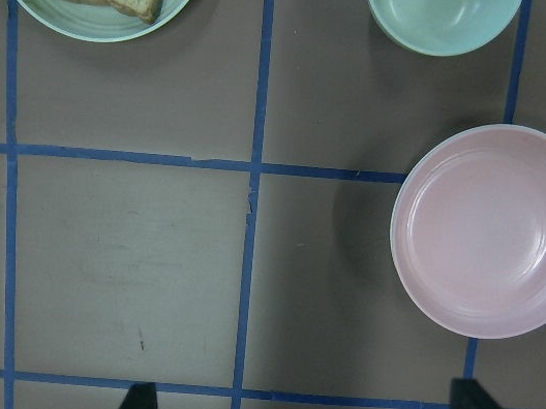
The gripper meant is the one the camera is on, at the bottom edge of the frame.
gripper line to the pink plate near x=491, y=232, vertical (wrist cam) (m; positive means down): -0.008
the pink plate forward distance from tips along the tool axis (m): 0.327
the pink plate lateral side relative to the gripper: right
